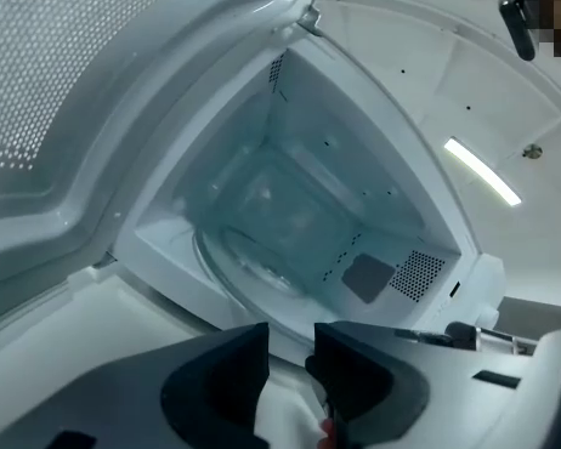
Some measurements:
The real-world distance between the point at column 209, row 87 and the point at column 245, row 95 is approximately 4.0 cm.
The Euclidean distance from the point at column 452, row 253 to the point at column 156, row 128 measures 29.3 cm.
Going straight from the point at column 466, row 254 to the point at column 266, row 227 covers 32.7 cm.
Looking at the point at column 176, row 320 and the point at column 466, row 254, the camera sits closer to the point at column 176, row 320.
The camera's distance to the point at column 156, row 128 comes out to 7.4 cm.
The difference in camera distance, the point at column 452, row 253 minus the point at column 209, row 87, is 8.2 cm.
Of the point at column 266, row 227 and the point at column 245, row 95, the one sitting further away is the point at column 266, row 227.
